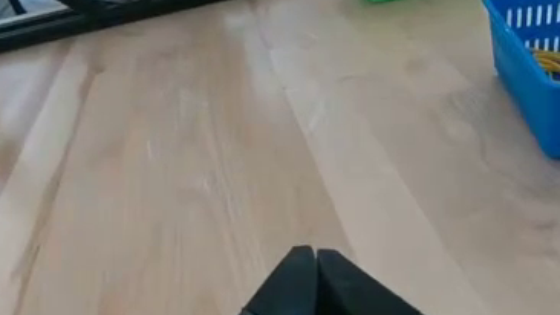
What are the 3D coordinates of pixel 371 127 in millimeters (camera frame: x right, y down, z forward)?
(66, -21, 362)

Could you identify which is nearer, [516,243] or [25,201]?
[516,243]

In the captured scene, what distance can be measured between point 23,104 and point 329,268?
503mm

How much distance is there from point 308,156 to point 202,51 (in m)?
0.25

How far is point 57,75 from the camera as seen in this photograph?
0.56 metres

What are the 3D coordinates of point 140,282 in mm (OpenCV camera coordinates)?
(-78, 69, 271)

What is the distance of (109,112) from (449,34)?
32.4 centimetres

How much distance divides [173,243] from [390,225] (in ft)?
0.42

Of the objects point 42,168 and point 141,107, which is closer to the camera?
point 42,168

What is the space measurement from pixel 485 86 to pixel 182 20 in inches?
15.97

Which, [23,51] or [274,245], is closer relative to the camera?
[274,245]

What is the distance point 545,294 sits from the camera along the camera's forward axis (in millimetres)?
223

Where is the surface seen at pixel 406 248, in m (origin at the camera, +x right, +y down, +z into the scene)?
(0.067, 0.048, 0.261)

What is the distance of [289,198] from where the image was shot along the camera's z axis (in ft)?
1.02

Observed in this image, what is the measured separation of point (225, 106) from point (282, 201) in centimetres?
14.6

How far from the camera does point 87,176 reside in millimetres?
371

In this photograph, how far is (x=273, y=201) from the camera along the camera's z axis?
0.31 m

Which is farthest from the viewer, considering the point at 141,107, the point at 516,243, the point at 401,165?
the point at 141,107

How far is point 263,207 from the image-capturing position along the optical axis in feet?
1.01

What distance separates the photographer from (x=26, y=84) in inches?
21.85

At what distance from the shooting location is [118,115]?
0.45m

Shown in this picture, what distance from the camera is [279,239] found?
28.2 cm

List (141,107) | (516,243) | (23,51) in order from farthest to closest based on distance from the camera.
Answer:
1. (23,51)
2. (141,107)
3. (516,243)
